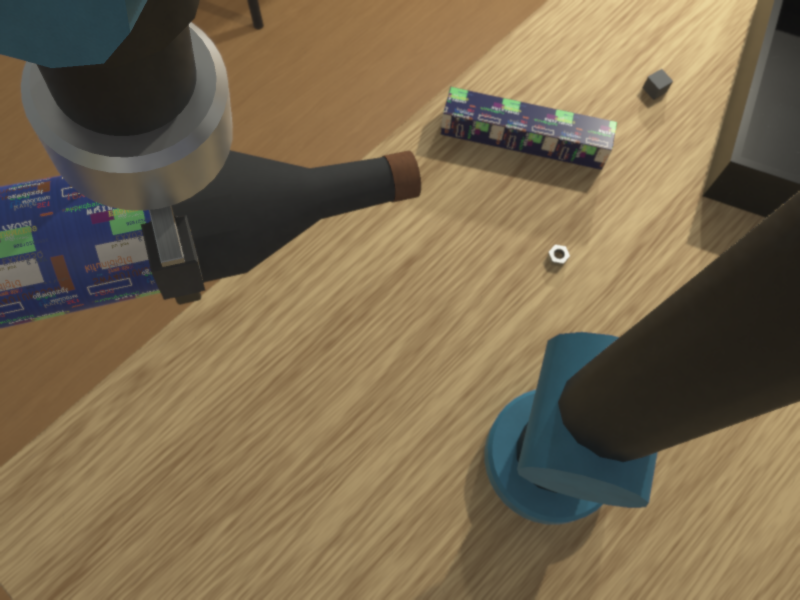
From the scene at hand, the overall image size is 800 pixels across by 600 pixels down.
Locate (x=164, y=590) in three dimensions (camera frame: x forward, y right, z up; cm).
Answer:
(68.1, -21.5, -26.5)

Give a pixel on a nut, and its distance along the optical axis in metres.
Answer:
(561,251), 0.800 metres

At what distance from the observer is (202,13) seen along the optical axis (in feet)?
6.624

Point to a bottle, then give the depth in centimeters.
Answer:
(226, 220), 40.8 centimeters

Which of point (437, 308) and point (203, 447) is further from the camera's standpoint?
point (437, 308)

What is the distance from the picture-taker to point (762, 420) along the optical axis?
0.743 meters

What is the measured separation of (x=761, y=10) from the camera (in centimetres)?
88.5

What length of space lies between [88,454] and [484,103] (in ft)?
1.799

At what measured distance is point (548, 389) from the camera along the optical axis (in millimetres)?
543

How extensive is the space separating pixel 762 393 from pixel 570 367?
22.4 cm

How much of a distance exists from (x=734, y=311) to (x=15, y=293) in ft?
1.135

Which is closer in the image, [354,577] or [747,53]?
[354,577]

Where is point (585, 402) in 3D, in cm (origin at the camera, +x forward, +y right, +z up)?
(47.2, 11.7, -6.5)

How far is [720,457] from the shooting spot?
729mm

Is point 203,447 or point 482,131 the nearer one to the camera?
point 203,447

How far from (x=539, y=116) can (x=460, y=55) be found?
1.245m

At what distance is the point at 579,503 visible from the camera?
67.8 centimetres

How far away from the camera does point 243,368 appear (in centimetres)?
75.6

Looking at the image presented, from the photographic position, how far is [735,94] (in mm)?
855
